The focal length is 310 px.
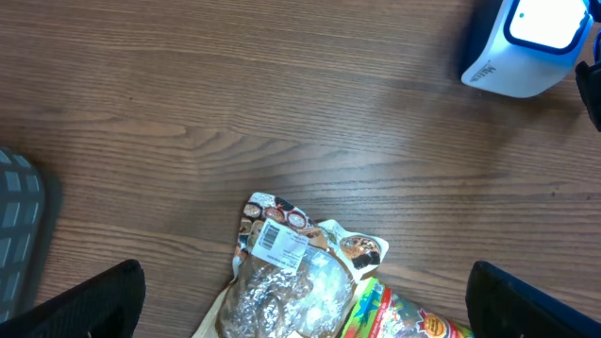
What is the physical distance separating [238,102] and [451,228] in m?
0.283

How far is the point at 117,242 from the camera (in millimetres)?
339

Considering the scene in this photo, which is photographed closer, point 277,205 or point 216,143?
point 277,205

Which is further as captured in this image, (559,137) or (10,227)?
(559,137)

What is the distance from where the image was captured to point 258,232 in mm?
309

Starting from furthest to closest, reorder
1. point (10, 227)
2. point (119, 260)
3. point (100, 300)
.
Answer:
point (119, 260) → point (10, 227) → point (100, 300)

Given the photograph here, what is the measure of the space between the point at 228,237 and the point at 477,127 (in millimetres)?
313

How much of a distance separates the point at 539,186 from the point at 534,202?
0.020m

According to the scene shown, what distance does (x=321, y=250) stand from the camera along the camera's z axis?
1.009ft

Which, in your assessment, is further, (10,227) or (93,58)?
(93,58)

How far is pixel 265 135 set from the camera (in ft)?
1.154

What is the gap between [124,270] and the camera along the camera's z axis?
0.085 meters

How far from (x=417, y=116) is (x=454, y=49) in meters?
0.095

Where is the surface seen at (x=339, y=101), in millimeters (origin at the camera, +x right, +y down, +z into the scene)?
(45, -78, 356)

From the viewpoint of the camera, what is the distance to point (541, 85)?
12.61 inches

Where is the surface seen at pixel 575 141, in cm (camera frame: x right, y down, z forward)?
(32.3, -3.3, 35.4)

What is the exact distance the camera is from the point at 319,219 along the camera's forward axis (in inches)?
13.50

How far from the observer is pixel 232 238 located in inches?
13.41

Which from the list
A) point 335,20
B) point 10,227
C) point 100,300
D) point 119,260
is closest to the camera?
point 100,300

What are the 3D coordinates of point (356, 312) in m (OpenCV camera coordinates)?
(0.058, 0.150, 0.316)

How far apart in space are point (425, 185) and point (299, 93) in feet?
0.587

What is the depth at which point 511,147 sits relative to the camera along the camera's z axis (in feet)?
1.156

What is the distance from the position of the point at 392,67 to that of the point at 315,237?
0.711 ft
